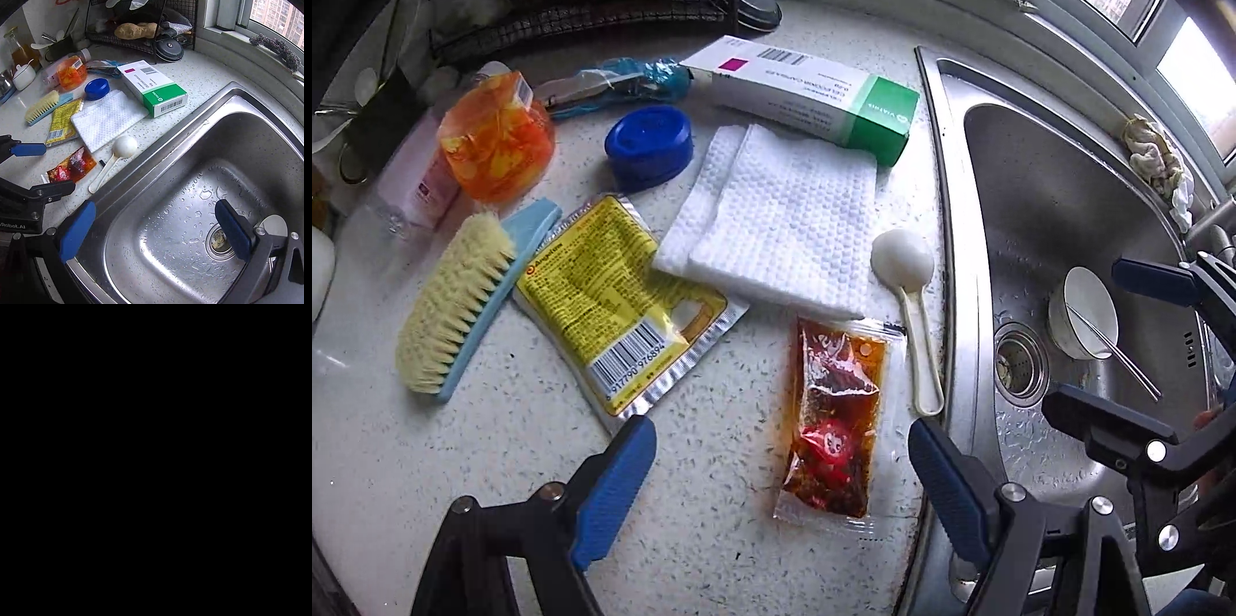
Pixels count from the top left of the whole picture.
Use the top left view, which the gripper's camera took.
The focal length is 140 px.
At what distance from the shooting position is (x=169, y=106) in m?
0.178

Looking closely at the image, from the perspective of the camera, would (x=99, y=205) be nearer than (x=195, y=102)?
Yes

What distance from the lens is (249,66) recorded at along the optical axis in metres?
0.218

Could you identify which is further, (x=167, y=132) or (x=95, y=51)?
(x=95, y=51)

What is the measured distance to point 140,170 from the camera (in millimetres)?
152

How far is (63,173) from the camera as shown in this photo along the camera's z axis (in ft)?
0.486

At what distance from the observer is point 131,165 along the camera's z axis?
6.06 inches

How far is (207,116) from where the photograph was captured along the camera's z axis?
186 millimetres

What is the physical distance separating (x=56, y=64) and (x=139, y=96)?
9.84 inches

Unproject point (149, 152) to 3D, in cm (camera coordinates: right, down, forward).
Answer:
(-0.3, 0.0, 16.1)

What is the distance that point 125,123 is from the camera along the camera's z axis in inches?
7.07

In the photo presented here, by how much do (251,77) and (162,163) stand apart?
284mm

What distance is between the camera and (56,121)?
19.4cm

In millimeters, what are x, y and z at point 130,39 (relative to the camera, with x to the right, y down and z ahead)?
(-50, -258, 255)

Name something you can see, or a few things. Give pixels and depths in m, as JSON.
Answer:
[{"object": "green-and-white box", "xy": [154, 90], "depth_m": 0.177}]

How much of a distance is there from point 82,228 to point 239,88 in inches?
11.71

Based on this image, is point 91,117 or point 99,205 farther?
point 91,117

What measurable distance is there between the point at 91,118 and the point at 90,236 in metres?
0.151
